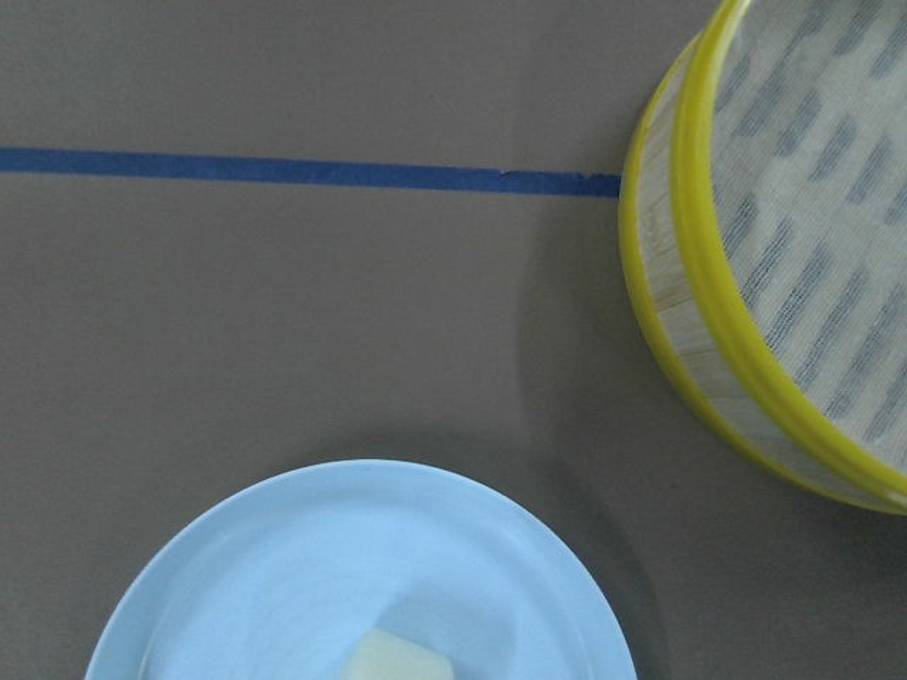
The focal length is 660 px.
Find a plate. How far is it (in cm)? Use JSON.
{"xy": [326, 553], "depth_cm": 24.0}
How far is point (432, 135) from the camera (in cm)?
26.2
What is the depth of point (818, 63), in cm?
24.5
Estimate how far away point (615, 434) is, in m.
0.25
